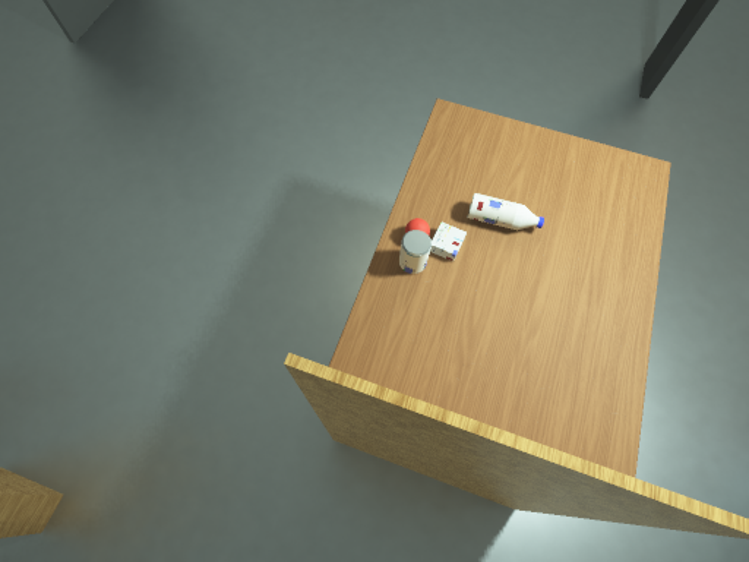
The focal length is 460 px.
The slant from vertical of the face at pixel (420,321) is 90 deg.
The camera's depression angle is 66 deg.
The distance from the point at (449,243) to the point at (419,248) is 12.7 centimetres.
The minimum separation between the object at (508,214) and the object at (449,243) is 5.2 centimetres.
